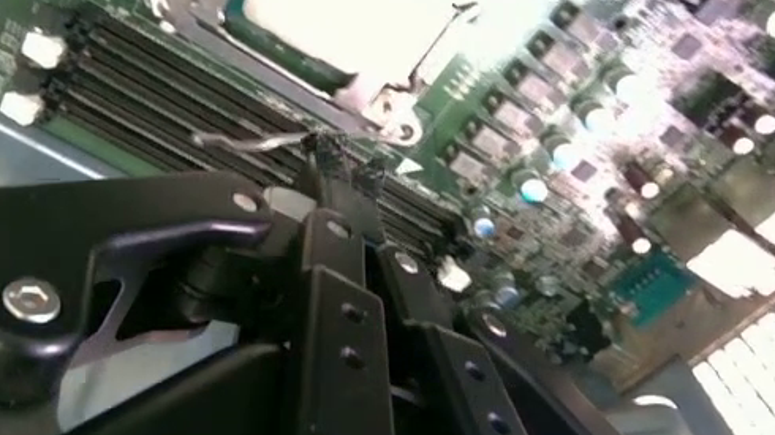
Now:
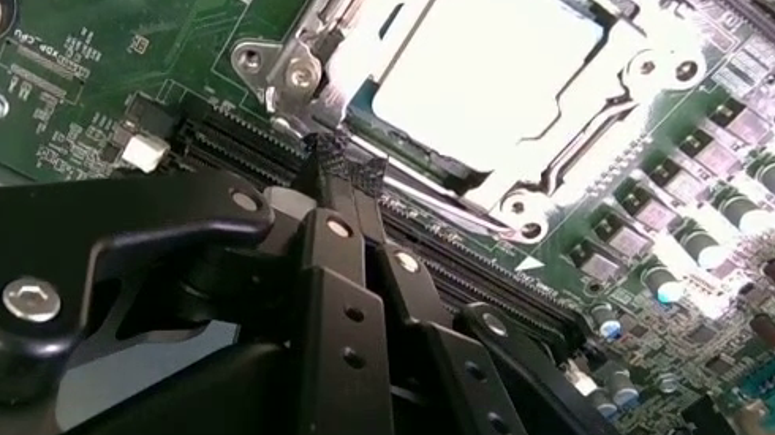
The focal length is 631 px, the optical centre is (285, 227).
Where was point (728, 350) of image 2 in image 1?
[600, 254]
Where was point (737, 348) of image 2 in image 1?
[609, 252]
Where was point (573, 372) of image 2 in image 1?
[448, 265]
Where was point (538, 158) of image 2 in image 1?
[404, 63]
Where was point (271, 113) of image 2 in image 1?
[158, 17]
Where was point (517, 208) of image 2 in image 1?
[386, 108]
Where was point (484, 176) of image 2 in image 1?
[352, 77]
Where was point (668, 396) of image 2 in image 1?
[551, 299]
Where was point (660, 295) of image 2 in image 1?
[524, 193]
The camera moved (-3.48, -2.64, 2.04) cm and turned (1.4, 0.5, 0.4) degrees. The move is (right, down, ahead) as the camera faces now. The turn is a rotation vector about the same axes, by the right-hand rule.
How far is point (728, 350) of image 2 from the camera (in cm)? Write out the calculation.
Same point in image 1: (600, 254)
Lens distortion: small
With the camera's turn undone = (600, 254) rotated by (-1.4, -0.5, -0.4) degrees = (594, 267)
Disparity in x = 594 - 728 = -134 px
Pixels from centre = 594 - 285 = 309 px
Depth = (focal length × move right - pixels from centre × move ahead) / disparity = (631 × (-3.48) - 309 × 2.04) / (-134) = (-2195.88 - 630.36) / (-134) = -2826.24 / (-134) = 21.1 cm
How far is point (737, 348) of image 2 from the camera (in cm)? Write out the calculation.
Same point in image 1: (609, 252)
Lens distortion: too large to triangulate
Estimated depth ≈ 20.4 cm
